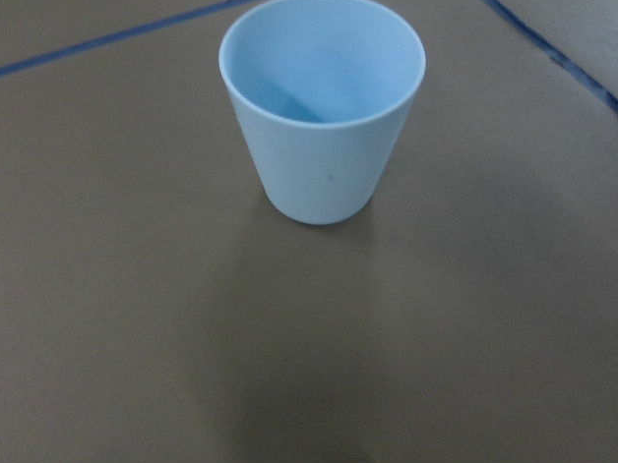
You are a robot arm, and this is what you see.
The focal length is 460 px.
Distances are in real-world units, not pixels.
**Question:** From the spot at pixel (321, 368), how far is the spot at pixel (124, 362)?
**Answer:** ~8.7 centimeters

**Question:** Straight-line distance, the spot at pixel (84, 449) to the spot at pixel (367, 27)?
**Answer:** ~21.1 centimeters

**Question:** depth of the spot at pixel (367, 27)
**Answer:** ~19.8 centimeters

